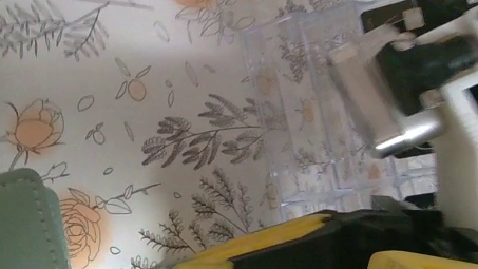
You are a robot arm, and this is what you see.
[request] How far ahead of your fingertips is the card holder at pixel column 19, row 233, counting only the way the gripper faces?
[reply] The card holder at pixel column 19, row 233 is 0.016 m ahead.
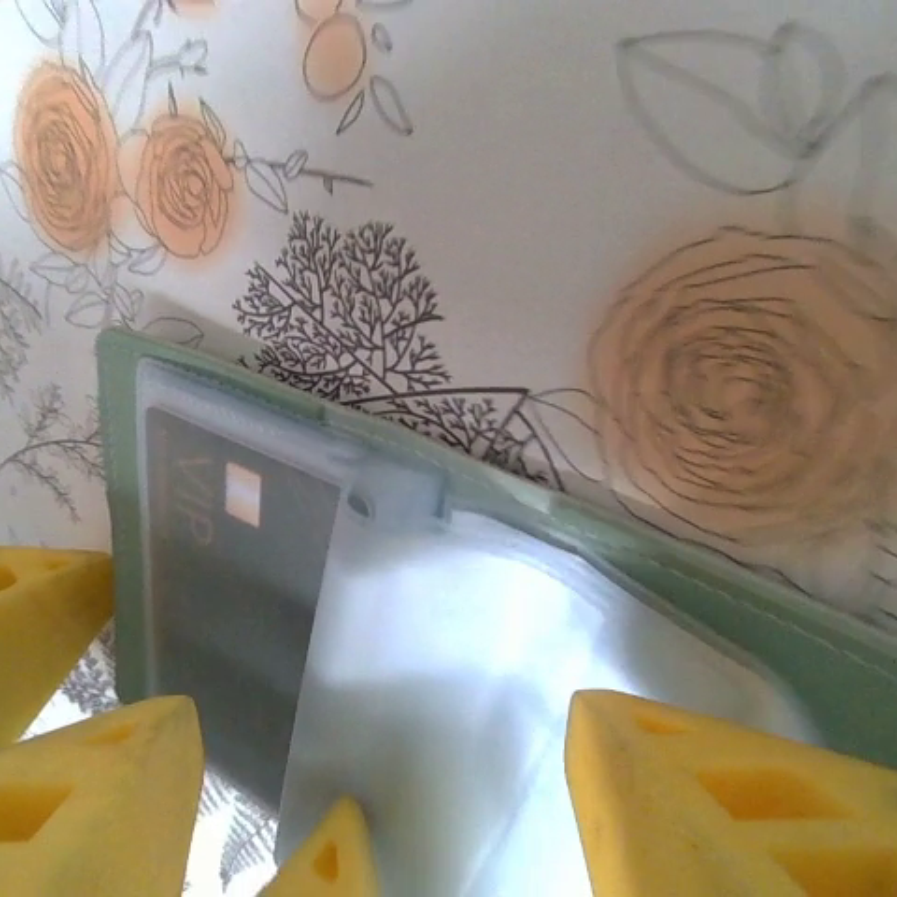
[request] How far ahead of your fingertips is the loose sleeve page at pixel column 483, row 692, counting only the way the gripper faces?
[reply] The loose sleeve page at pixel column 483, row 692 is 0.021 m ahead.
